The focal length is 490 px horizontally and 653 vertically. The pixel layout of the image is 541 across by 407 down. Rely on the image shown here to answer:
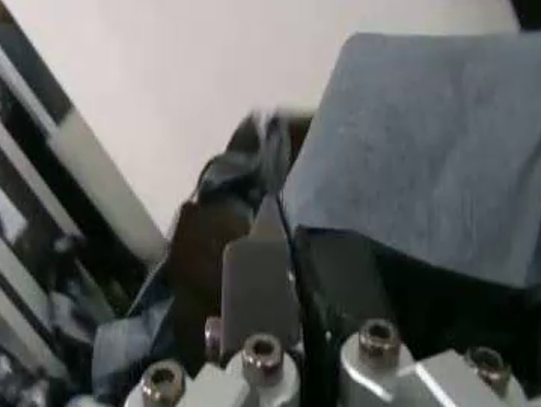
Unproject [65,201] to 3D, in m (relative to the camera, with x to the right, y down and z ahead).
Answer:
(-0.528, -0.005, 1.226)

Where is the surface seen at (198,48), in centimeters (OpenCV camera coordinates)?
(-9.0, -14.2, 60.2)

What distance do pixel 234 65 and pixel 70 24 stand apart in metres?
0.265

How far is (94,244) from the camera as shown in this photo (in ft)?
3.601

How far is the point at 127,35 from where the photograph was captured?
2.103 feet

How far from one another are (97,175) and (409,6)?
84.9 centimetres

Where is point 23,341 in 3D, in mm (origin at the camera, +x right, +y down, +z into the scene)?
(-575, 240, 1093)

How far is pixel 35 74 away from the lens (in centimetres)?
131.3

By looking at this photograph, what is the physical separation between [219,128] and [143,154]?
161 mm

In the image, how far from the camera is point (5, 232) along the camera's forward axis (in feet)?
3.565

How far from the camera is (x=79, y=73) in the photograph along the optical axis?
720 mm

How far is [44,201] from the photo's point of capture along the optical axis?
1.144 m

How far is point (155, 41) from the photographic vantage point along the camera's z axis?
62.6 cm

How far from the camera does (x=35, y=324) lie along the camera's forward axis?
3.656ft

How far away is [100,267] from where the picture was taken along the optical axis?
1100 mm
